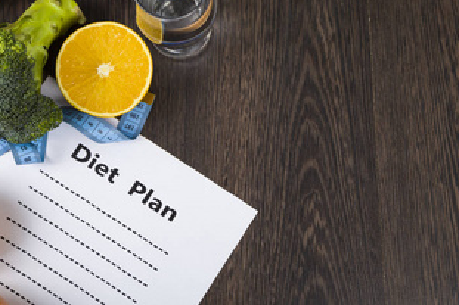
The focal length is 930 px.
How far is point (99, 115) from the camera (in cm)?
72.9
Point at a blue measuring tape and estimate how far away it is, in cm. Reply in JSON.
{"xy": [40, 145], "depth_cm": 74.1}
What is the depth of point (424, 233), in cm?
75.9
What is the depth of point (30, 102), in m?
0.697
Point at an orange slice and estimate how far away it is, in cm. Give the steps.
Pixel: (104, 69)
Opposite edges: (59, 87), (149, 52)
Size in the image = sqrt((149 - 59)^2 + (87 - 52)^2) = 97 px
Actual size ≈ 7.7 cm
Distance from the camera = focal length * actual size / size in the image = 930 * 7.7 / 97 = 73.8 cm
